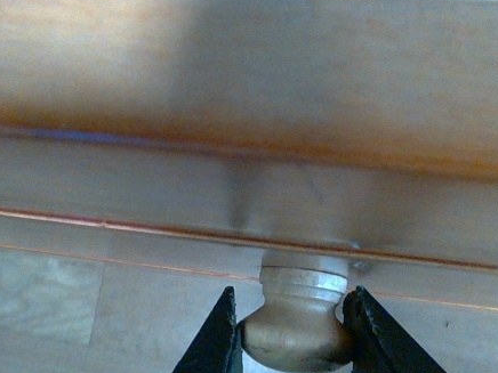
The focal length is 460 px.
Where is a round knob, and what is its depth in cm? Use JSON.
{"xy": [295, 334], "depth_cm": 8.7}
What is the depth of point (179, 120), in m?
0.065
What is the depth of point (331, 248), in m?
0.088
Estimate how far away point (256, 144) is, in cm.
6.4
